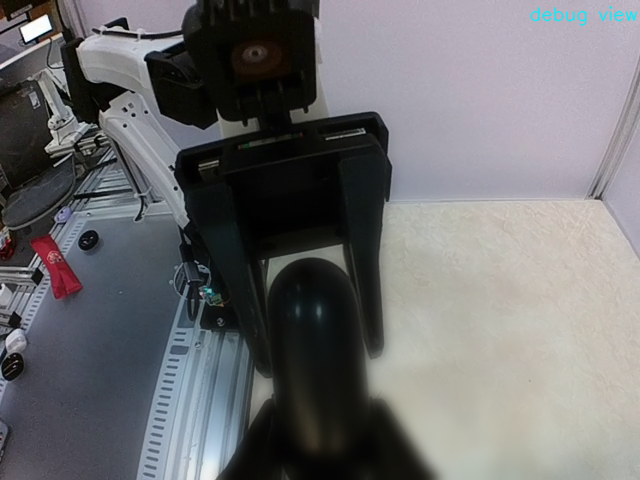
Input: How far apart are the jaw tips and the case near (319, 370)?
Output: The fingertips are 2.6 cm from the case near (319, 370).
